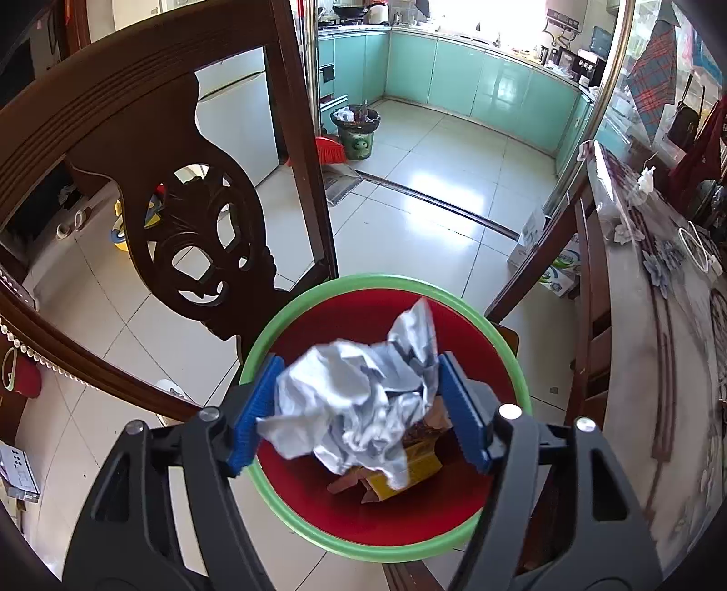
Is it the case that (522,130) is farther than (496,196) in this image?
Yes

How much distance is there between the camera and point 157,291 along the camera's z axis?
0.703 feet

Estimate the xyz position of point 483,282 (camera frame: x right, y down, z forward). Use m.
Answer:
(0.502, -0.013, 1.091)

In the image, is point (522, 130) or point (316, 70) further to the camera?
point (522, 130)

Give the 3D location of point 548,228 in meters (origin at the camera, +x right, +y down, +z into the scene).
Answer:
(0.478, -0.147, 0.596)

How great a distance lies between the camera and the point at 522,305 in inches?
40.11

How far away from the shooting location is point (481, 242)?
1216mm

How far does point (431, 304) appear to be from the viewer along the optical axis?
0.857 feet

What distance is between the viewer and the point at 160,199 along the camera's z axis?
0.20 metres

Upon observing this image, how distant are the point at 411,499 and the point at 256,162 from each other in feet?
4.99

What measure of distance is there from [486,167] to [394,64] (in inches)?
52.94

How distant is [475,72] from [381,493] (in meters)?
2.62

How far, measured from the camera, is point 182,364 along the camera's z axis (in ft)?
2.81

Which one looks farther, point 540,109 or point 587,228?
point 540,109

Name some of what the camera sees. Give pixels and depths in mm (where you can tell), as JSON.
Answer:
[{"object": "dark wooden chair", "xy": [150, 150], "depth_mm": 166}, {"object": "red bin", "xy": [409, 518]}, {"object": "worktop", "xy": [654, 373]}, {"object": "yellow wrapper", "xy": [414, 468]}]

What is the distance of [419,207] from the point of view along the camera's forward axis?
1.33m

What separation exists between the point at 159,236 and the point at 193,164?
75 millimetres

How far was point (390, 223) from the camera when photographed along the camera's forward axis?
1257 millimetres
